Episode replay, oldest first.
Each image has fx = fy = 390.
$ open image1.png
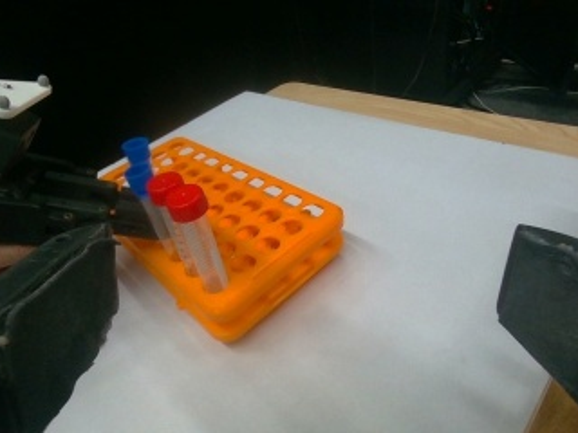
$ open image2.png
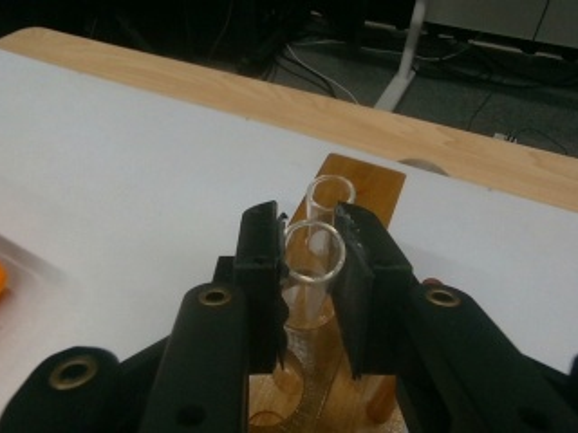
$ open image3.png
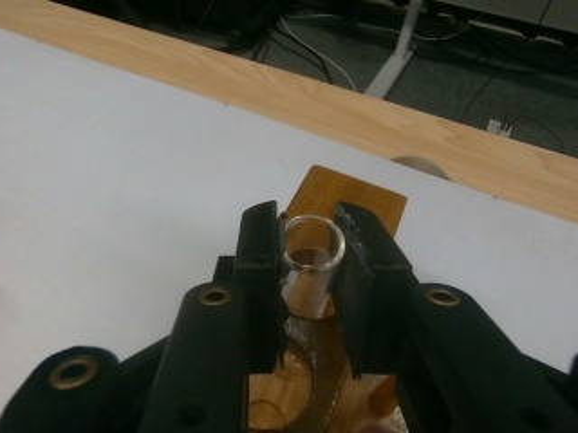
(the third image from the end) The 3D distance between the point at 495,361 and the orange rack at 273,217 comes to 17.1cm.
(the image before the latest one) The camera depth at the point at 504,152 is 35.3cm.
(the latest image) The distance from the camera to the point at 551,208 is 28.3cm.
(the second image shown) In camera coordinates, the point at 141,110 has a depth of 34.7cm.
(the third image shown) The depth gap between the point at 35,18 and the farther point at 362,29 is 131.0cm.
